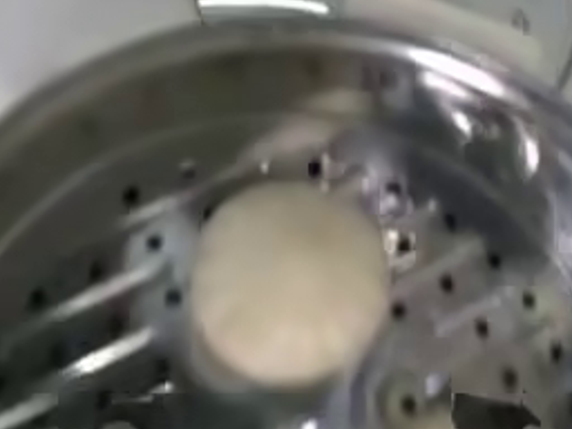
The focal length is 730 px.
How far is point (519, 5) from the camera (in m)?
0.52
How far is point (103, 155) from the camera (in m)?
0.29
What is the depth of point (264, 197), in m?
0.27
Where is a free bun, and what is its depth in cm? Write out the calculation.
Location: (287, 284)
Opposite edges: (290, 184), (290, 387)
Apparent size = 387 - 184 = 203 px
True size ≈ 7.5 cm
Distance from the camera = focal length · true size / apparent size = 730 · 7.5 / 203 = 27.0 cm
